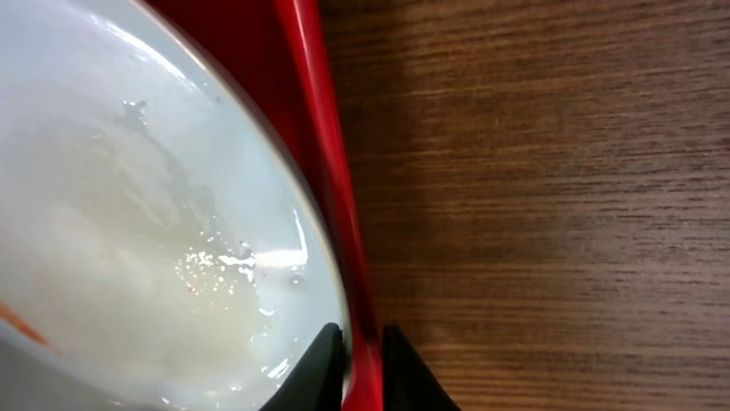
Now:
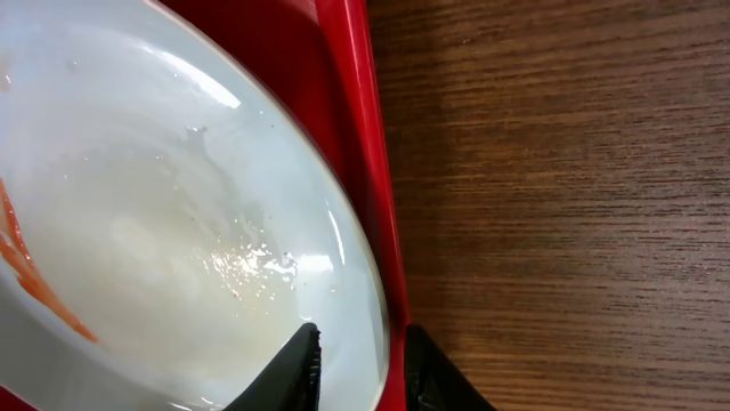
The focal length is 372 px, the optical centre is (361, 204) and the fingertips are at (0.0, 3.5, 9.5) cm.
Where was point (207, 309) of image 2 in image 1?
[162, 305]
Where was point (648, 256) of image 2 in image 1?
[627, 236]
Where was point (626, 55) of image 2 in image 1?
[603, 12]
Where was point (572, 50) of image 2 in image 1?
[544, 7]
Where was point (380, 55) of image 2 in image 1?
[333, 16]
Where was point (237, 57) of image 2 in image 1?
[173, 20]
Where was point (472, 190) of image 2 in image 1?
[440, 167]
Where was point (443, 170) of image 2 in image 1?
[407, 146]
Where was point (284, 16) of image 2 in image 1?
out of view
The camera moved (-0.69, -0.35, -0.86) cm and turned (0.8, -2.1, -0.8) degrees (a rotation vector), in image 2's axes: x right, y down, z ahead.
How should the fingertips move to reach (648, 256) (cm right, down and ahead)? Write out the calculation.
Match in image 1: (627, 236)
Lens distortion: small
With the camera's turn undone = (627, 236) rotated by (-0.8, 2.1, 0.8) degrees = (648, 246)
Shift in y = 246 - 256 = -10 px
Pixels from centre = 246 - 204 = 42 px
Depth = (focal length * move down - pixels from centre * move ahead) / shift = (372 * (-0.35) - 42 * (-0.86)) / (-10) = (-130.2 - (-36.12)) / (-10) = -94.08 / (-10) = 9.4 cm
Right of the camera = (x - centre x) * depth / focal length = (648 - 361) * 9.4 / 372 = 7.3 cm
Down from the camera = (y - centre y) * depth / focal length = (256 - 204) * 9.4 / 372 = 1.3 cm
From the fingertips = (right, down, depth) - fingertips = (7.3, 1.3, 9.4) - (0.0, 3.5, 9.5) = (7.3, -2.2, -0.1) cm
Is that point where the fingertips would close? no
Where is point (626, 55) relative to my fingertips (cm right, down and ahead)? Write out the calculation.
Match in image 1: (603, 12)
Lens distortion: small
With the camera's turn undone = (603, 12) rotated by (-0.8, 2.1, 0.8) degrees = (624, 17)
Shift in y = 17 - 55 = -38 px
Pixels from centre = 17 - 204 = -187 px
Depth = (focal length * move down - pixels from centre * move ahead) / shift = (372 * (-0.35) - (-187) * (-0.86)) / (-38) = (-130.2 - 160.82) / (-38) = -291.02 / (-38) = 7.7 cm
Right of the camera = (x - centre x) * depth / focal length = (626 - 361) * 7.7 / 372 = 5.5 cm
Down from the camera = (y - centre y) * depth / focal length = (55 - 204) * 7.7 / 372 = -3.1 cm
From the fingertips = (right, down, depth) - fingertips = (5.5, -3.1, 7.7) - (0.0, 3.5, 9.5) = (5.5, -6.6, -1.8) cm
Is that point where the fingertips would close? no
